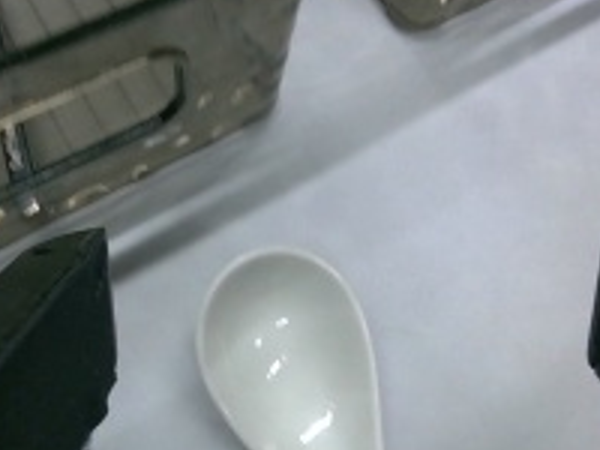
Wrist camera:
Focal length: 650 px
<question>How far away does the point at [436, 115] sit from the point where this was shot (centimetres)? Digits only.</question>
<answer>20.0</answer>
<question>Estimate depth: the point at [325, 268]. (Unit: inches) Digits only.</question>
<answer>6.6</answer>
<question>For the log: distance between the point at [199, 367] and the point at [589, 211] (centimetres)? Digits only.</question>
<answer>12.5</answer>
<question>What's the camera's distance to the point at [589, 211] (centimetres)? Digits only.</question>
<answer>19.7</answer>
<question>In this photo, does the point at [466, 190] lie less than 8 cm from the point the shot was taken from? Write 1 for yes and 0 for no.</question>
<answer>0</answer>
